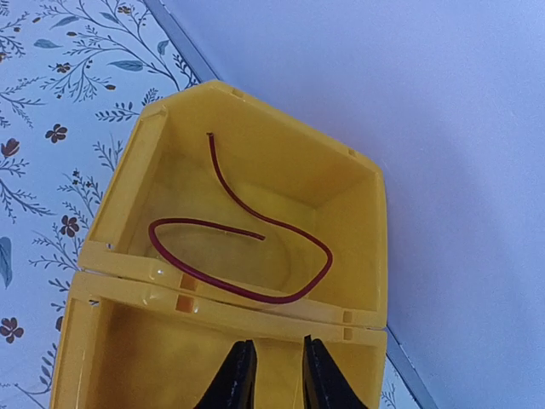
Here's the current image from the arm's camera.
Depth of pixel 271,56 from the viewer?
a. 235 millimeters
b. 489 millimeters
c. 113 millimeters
a. 235 millimeters
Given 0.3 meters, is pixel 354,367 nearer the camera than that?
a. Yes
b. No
a. Yes
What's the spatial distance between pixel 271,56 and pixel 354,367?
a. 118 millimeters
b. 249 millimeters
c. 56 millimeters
b. 249 millimeters
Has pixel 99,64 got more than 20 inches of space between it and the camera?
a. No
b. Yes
a. No
